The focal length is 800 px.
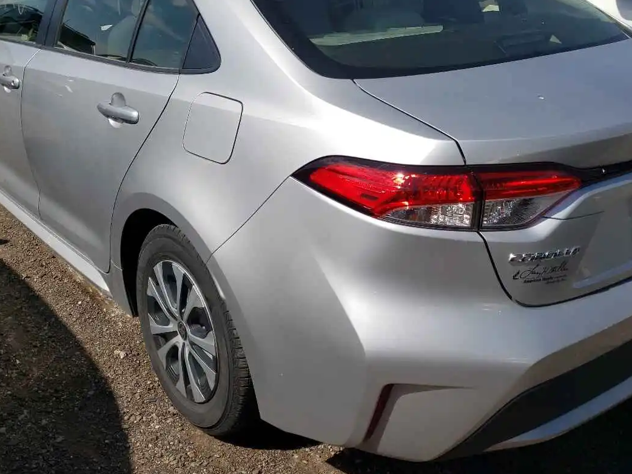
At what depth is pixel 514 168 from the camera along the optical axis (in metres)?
1.90

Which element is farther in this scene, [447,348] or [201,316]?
[201,316]

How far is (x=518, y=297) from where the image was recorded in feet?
6.44

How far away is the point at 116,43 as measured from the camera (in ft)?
9.54

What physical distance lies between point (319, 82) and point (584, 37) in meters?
1.06

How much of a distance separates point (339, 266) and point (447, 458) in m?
0.60

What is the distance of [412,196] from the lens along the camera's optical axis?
1904 millimetres

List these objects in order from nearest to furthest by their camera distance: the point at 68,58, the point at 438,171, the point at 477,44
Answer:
1. the point at 438,171
2. the point at 477,44
3. the point at 68,58

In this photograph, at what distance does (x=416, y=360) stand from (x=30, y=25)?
2468 mm

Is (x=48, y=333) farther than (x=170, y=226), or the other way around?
(x=48, y=333)

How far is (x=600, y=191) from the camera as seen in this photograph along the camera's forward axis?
199cm

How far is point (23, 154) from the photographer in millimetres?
3527

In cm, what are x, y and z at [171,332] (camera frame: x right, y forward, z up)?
(-49, 276, -32)

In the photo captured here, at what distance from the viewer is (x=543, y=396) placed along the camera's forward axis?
2.03m

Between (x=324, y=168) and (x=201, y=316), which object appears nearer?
(x=324, y=168)

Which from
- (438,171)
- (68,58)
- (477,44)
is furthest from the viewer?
(68,58)

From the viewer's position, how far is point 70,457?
2.70 meters

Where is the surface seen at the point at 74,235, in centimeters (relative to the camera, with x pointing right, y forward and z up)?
(-96, 323, 1)

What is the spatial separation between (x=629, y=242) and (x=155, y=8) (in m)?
1.73

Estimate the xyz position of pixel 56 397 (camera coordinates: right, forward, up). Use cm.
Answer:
(-96, 302, -59)

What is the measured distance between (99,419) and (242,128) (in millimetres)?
1283

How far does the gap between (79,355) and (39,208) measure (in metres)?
0.70

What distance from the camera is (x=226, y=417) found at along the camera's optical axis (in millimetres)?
2554
